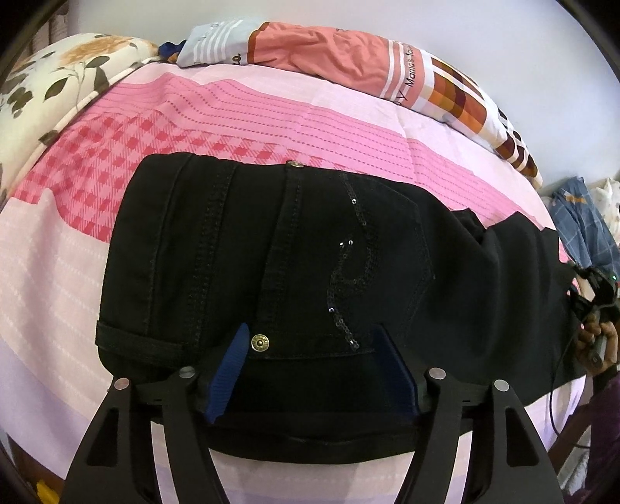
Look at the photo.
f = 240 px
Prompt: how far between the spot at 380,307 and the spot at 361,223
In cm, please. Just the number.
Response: 4.9

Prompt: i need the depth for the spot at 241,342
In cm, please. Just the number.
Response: 10.1

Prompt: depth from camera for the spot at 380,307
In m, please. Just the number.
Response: 0.130

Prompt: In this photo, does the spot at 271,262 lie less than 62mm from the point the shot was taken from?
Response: no

